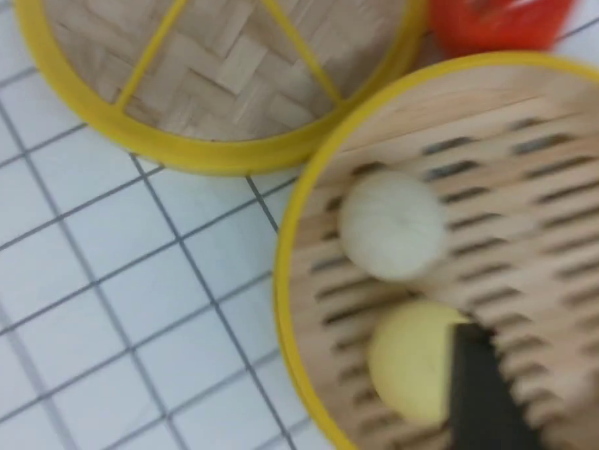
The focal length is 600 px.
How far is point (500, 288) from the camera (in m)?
0.30
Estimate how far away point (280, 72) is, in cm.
29.8
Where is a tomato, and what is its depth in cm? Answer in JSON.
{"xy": [500, 6], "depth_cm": 27.5}
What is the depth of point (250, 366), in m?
0.31
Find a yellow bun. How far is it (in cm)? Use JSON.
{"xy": [409, 364], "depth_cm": 25.8}
